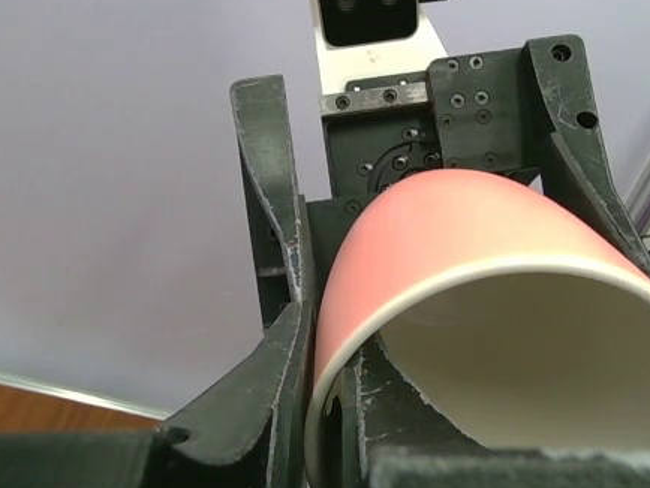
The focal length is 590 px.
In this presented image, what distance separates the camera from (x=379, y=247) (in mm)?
130

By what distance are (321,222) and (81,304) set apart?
61.8cm

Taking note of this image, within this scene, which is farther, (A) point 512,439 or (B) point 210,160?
(B) point 210,160

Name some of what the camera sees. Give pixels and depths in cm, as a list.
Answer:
- mug (518, 309): 17.3 cm

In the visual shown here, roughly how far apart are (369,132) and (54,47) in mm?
519

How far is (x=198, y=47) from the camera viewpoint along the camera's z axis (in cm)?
64.2

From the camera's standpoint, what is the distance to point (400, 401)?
0.087 m

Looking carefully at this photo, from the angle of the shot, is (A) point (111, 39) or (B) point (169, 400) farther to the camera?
(B) point (169, 400)

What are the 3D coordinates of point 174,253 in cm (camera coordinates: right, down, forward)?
(-18.7, 1.2, 74.4)

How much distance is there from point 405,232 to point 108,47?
1.991ft

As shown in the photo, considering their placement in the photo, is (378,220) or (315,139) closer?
(378,220)

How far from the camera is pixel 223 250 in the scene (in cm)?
74.6

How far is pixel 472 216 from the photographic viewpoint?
124mm

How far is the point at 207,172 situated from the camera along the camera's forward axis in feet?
2.305

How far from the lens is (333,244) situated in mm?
237

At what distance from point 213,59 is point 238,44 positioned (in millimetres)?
33

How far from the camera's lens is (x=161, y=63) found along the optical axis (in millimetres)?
648

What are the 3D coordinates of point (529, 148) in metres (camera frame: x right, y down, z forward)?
(0.084, -0.039, 0.234)
